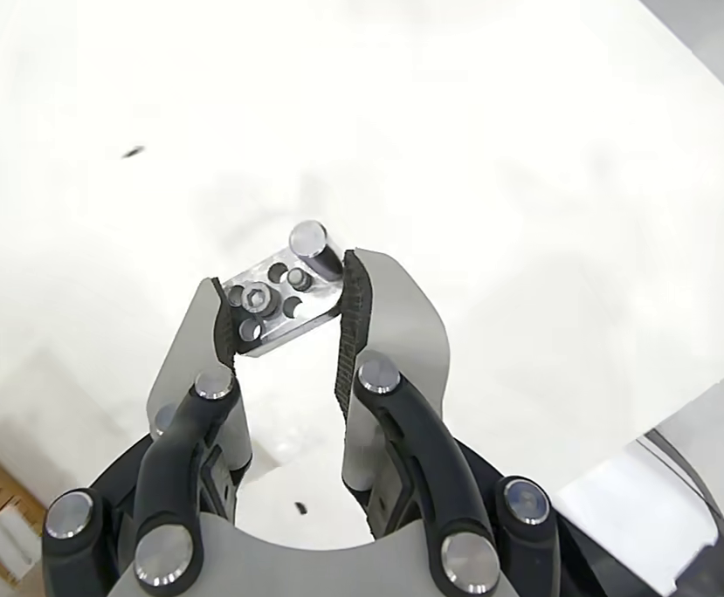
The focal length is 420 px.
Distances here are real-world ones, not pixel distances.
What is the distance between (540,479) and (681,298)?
0.126 meters

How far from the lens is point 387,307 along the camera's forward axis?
10.3 cm

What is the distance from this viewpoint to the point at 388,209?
7.77 inches

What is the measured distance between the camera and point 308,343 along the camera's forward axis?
23.5 centimetres

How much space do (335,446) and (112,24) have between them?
253 millimetres

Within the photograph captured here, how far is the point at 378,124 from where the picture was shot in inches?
7.14

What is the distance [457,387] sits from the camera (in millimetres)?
233

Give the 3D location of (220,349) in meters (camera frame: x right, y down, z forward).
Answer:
(-0.036, 0.013, 0.104)

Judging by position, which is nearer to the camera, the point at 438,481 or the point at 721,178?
the point at 438,481

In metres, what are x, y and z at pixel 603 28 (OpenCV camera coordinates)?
(0.092, -0.103, 0.155)

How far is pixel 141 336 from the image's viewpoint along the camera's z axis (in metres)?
0.249

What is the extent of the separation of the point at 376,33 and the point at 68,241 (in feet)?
0.658

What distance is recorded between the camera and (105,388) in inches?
10.66

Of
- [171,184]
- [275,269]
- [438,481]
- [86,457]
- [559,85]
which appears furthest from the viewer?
[86,457]

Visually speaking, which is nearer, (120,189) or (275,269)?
(275,269)

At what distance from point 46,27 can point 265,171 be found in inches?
4.93

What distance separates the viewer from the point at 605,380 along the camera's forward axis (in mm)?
219

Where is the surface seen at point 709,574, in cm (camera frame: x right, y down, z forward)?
(59.7, 47.7, 73.1)

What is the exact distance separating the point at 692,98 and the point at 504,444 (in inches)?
7.41

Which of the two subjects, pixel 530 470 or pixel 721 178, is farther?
pixel 530 470

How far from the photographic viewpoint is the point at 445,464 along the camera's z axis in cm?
7.5

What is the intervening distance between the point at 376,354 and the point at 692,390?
0.666 feet

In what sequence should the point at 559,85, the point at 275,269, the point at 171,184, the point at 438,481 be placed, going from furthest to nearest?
the point at 171,184, the point at 559,85, the point at 275,269, the point at 438,481
